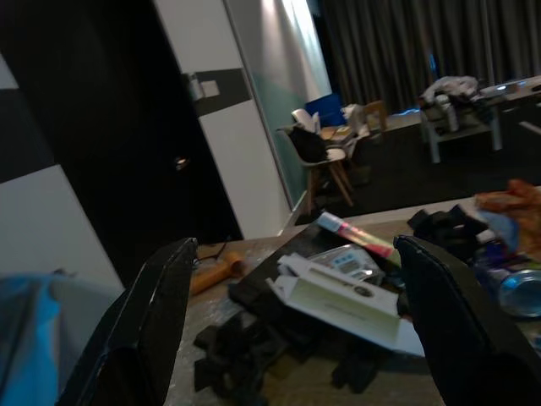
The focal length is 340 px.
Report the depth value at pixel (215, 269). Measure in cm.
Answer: 67.4
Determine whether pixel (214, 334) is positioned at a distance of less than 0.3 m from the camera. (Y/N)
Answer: N
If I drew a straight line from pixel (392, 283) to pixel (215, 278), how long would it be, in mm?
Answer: 353
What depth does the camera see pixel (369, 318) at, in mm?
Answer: 355
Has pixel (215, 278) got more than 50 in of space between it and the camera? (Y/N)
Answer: N
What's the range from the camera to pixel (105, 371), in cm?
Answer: 6.3
